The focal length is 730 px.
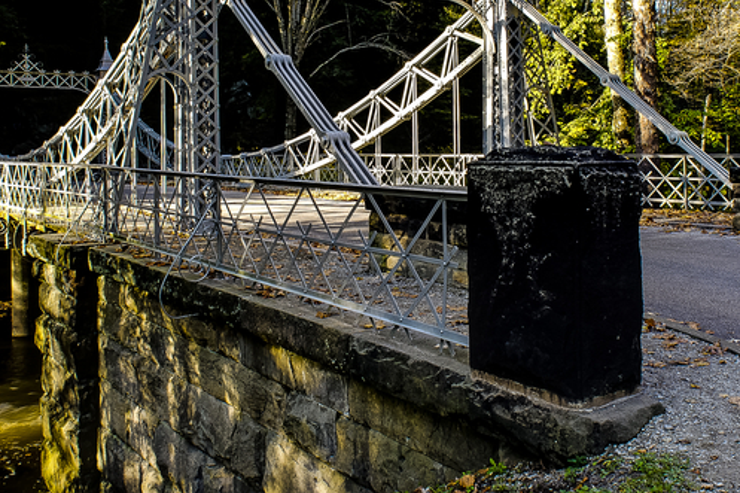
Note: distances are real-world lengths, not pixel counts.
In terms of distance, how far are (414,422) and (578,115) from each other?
1416 centimetres

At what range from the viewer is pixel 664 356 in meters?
3.48

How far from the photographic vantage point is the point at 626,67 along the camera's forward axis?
15786mm

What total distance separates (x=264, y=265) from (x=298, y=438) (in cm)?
149

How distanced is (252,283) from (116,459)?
2.48 m

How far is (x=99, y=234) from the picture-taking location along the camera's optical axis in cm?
713

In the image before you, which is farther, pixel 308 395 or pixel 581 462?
pixel 308 395

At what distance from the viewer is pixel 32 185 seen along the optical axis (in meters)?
9.34

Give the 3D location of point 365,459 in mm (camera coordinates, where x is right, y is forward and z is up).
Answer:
(-11, 3626, -979)

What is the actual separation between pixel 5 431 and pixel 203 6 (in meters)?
5.50

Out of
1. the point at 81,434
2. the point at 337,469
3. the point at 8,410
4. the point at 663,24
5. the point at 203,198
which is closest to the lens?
the point at 337,469

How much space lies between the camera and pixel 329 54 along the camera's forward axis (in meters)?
21.6

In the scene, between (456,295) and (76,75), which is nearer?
(456,295)

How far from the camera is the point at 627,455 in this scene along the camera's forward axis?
2570 mm

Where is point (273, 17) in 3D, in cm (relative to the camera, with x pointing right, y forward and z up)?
(-281, 2094, 672)

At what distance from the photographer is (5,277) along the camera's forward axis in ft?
53.0

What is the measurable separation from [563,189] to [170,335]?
3755 millimetres

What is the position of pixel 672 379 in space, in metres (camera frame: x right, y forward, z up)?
(1.30, 3.18, -0.56)

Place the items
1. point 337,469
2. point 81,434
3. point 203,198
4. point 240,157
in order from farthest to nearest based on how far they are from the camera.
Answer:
point 240,157 → point 81,434 → point 203,198 → point 337,469

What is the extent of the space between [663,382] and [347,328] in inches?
58.3

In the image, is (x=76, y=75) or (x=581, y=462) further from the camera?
(x=76, y=75)

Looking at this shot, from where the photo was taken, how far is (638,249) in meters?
2.64

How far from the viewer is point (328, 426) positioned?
3.88 metres
